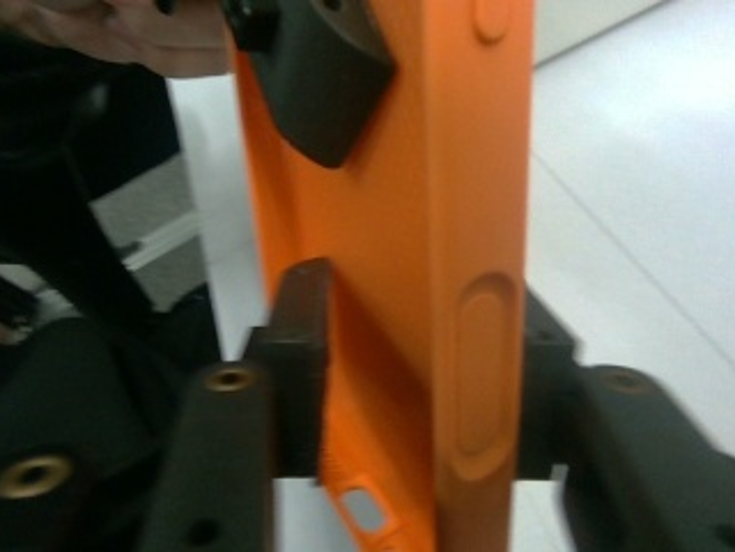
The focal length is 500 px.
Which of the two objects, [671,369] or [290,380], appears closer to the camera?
[290,380]

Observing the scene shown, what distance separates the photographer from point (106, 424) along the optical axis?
27.8cm

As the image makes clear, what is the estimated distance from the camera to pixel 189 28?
0.15m

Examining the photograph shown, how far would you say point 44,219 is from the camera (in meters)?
0.38

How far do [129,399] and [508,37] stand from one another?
0.31m

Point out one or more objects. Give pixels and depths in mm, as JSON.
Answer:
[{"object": "case", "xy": [449, 286], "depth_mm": 63}]

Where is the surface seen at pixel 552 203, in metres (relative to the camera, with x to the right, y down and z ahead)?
(0.093, -0.037, 0.255)

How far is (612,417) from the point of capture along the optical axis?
0.07m

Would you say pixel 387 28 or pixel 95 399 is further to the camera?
pixel 95 399

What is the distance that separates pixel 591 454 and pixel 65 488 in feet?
0.22

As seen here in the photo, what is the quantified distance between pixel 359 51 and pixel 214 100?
373 mm

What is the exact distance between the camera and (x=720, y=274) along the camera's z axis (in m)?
0.21

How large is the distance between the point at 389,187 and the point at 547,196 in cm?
20.3

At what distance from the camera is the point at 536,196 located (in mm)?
261

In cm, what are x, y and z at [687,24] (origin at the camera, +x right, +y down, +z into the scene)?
(18.2, -14.3, 29.0)

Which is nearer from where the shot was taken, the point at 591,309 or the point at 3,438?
the point at 591,309

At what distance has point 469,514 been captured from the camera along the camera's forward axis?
7.7cm

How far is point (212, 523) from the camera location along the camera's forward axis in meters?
0.05
